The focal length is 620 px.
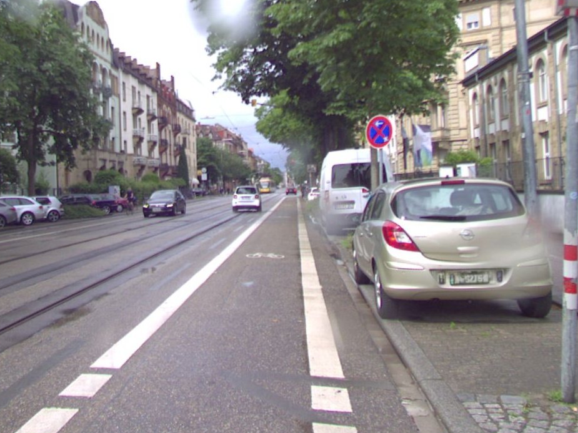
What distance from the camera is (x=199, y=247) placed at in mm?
15061

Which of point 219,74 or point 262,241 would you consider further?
point 219,74

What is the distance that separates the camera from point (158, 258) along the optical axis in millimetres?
12574

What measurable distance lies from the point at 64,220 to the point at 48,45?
31.3ft

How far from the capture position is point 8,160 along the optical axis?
38.2m

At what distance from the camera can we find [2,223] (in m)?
25.1

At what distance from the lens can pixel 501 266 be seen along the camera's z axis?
653 cm

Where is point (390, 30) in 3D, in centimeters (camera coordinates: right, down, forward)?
(211, -383, 1351)

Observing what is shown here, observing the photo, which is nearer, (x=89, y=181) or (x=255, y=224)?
(x=255, y=224)

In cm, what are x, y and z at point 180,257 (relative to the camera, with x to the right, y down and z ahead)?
(-219, 82, 1259)

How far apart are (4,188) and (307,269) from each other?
111 ft

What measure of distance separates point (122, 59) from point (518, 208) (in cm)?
7144

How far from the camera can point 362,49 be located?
14891 mm

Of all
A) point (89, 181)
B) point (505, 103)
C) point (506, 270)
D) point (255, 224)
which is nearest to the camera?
point (506, 270)

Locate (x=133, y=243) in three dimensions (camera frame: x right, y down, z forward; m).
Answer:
(-4.20, 0.73, 16.58)

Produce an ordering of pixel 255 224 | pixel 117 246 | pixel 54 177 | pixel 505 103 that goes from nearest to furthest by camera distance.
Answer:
pixel 117 246 < pixel 255 224 < pixel 505 103 < pixel 54 177

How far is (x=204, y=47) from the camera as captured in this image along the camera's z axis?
96.9ft

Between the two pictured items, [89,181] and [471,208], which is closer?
[471,208]

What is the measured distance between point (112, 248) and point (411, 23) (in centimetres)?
885

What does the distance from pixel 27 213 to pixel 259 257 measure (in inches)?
765

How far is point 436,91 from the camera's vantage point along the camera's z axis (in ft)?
88.8

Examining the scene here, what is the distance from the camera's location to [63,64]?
31.1 metres

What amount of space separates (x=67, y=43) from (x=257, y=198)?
13670 millimetres
